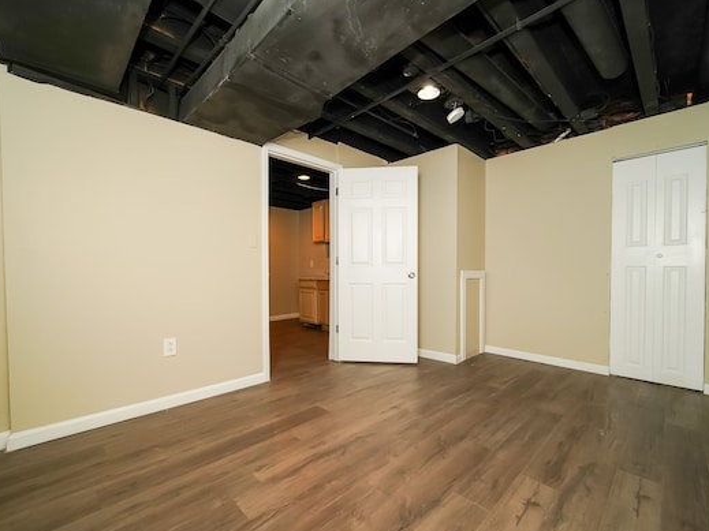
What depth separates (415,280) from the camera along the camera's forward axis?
3.24 m

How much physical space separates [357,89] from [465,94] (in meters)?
0.87

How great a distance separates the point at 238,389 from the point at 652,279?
3647 millimetres

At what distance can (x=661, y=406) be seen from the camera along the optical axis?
87.2 inches

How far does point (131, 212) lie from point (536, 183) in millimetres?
3696

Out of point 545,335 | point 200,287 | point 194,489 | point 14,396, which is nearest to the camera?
point 194,489

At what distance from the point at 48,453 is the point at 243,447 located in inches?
41.3

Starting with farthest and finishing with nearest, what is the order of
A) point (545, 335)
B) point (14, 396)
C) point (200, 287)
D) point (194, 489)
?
point (545, 335) > point (200, 287) > point (14, 396) > point (194, 489)

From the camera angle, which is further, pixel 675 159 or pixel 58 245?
pixel 675 159

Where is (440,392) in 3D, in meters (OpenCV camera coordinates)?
(0.70, 1.03, 2.48)

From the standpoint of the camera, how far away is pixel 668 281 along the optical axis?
2.59 m

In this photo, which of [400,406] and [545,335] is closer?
[400,406]

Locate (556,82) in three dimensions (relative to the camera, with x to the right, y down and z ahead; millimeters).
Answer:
(1535, -1381, 2402)

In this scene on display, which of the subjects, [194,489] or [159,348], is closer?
[194,489]

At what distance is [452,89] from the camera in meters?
2.45

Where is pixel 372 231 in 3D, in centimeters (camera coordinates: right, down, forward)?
(19, -35, 333)

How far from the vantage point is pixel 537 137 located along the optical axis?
3.49 meters

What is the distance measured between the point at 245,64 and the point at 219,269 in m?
1.47

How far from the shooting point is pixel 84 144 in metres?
1.95

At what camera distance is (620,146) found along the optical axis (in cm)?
284

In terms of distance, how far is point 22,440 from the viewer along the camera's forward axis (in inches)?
67.9

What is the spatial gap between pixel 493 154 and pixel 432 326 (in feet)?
7.48

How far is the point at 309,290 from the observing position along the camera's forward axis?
550 cm
